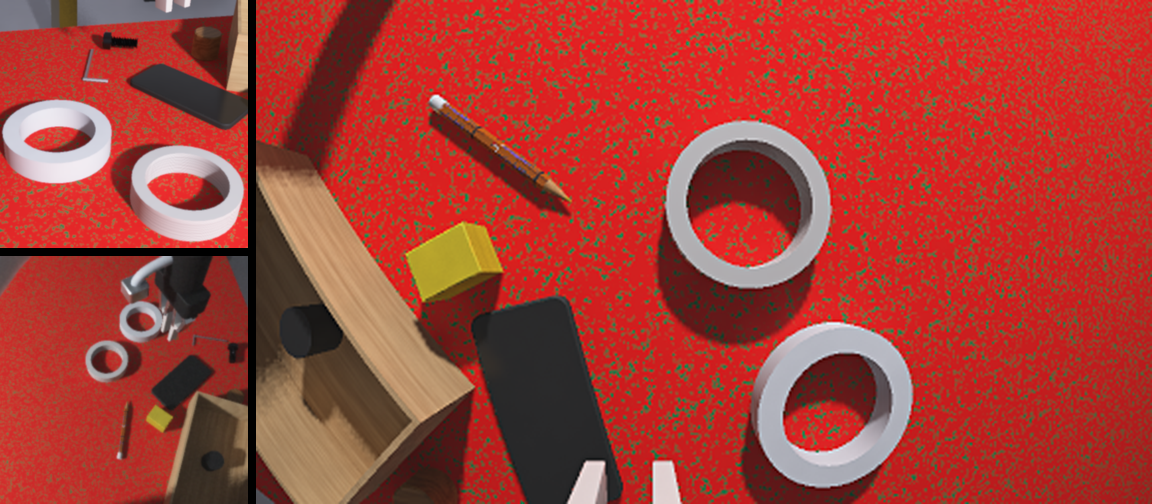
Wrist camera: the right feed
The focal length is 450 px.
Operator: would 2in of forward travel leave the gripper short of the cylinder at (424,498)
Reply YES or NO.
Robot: YES
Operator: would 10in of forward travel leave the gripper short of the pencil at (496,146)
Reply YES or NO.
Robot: NO
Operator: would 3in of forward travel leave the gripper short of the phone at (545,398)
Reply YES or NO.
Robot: YES
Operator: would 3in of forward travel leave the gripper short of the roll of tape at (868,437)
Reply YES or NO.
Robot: YES
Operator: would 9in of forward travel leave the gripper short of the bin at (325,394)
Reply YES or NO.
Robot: NO
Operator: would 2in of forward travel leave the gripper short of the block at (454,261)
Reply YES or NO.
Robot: YES
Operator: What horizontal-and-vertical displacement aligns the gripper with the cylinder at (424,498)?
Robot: 5.8in left, then 3.2in down
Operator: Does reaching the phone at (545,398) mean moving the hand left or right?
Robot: Left
